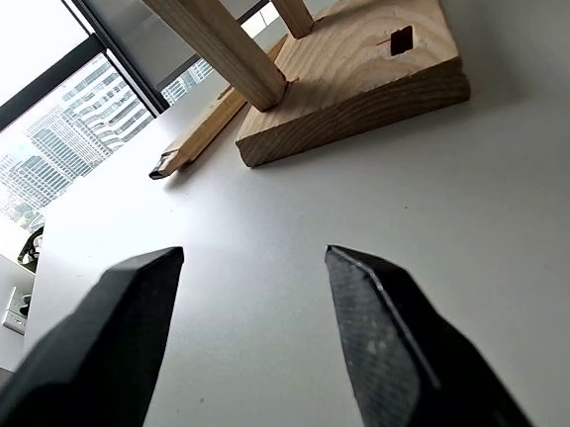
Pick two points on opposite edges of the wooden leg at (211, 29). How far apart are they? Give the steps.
Real span ≈ 3.1 cm
Endpoints: (194, 48), (228, 12)
Apparent span = √((228 - 194)² + (48 - 12)²) = 50 px
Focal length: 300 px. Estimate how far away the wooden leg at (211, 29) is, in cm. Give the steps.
Depth = focal length · real span / apparent span = 300 · 3.1 / 50 = 18.6 cm
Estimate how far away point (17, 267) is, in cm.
123.9
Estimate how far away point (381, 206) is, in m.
0.140
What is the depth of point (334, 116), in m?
0.184
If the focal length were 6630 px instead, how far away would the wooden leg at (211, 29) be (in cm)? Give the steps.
Depth = focal length · real span / apparent span = 6630 · 3.1 / 50 = 411.1 cm
